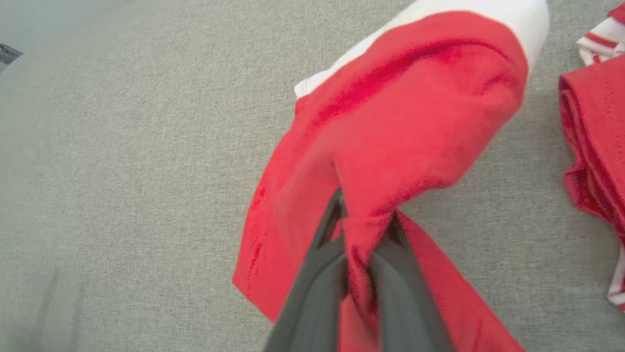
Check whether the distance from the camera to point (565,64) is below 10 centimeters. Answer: No.
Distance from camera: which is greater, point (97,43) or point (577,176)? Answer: Point (97,43).
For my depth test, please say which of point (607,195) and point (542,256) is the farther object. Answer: Point (542,256).
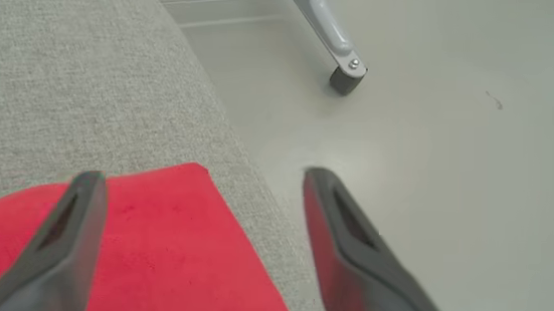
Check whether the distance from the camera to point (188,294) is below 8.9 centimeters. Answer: No.
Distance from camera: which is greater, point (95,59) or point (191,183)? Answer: Point (95,59).
